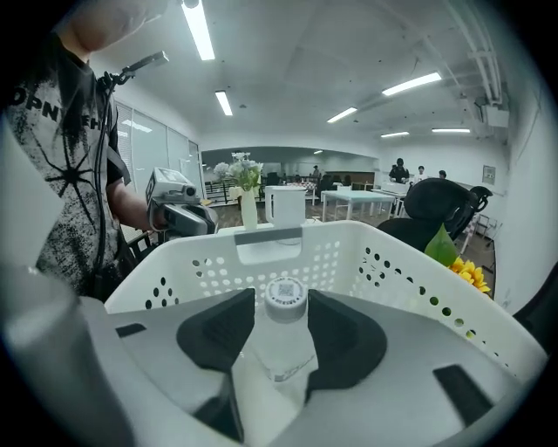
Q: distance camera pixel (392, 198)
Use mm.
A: About 2007 mm.
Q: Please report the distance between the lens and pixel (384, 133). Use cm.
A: About 428.9 cm.
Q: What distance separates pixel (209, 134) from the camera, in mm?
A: About 3845 mm.
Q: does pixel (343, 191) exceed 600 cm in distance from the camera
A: No.
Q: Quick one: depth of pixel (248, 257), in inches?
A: About 19.4 in.
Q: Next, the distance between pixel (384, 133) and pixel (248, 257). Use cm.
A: About 739.0 cm.
